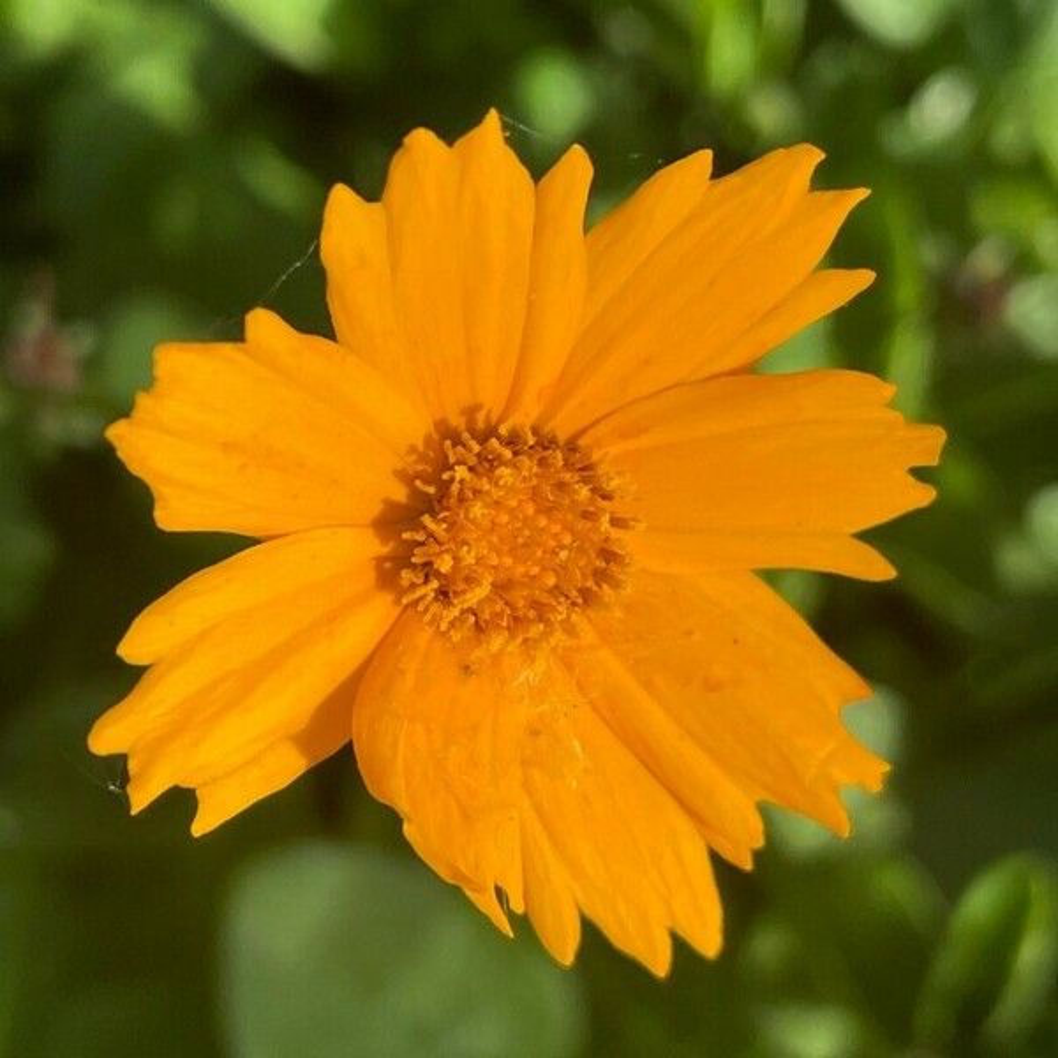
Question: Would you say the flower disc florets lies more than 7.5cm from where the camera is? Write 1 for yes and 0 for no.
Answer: 1

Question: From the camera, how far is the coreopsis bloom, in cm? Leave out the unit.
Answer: 14.0

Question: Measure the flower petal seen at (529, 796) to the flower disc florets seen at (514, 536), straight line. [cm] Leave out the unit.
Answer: 1.4

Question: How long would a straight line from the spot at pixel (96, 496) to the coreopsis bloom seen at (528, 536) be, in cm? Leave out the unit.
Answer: 5.1

